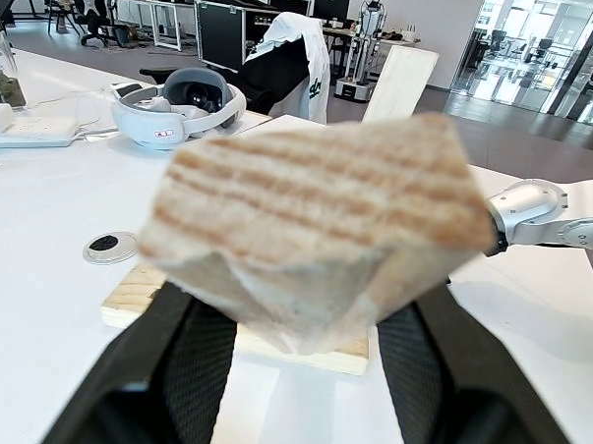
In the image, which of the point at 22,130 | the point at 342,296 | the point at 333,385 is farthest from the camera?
the point at 22,130

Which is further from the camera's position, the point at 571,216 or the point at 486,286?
the point at 486,286

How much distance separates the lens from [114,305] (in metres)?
0.268

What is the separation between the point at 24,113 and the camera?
2.198 feet

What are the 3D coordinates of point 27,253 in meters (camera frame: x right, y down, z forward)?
(-0.302, 0.036, 0.337)

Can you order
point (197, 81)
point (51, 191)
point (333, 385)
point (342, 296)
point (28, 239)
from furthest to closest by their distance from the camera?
point (197, 81) > point (51, 191) > point (28, 239) > point (333, 385) > point (342, 296)

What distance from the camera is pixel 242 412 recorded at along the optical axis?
0.223 m

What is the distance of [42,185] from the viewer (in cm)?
45.6

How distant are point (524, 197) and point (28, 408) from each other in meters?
0.462

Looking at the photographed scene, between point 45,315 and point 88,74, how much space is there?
3.302ft

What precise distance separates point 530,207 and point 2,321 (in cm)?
50.7

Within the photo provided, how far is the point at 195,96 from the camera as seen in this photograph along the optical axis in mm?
745

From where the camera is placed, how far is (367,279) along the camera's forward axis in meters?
0.055

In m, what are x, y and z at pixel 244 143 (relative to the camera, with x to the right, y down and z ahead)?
(-0.011, -0.016, 0.063)

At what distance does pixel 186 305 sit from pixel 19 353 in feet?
0.953

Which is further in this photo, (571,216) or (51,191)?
(51,191)

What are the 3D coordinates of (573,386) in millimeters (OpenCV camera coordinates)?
(264, 157, 267)

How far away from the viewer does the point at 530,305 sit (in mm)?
350

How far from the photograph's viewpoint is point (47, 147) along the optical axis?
557mm

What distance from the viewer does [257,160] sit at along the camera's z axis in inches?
2.43

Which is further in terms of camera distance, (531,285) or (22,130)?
(22,130)

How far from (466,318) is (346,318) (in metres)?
0.025

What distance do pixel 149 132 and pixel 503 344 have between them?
2.016 ft
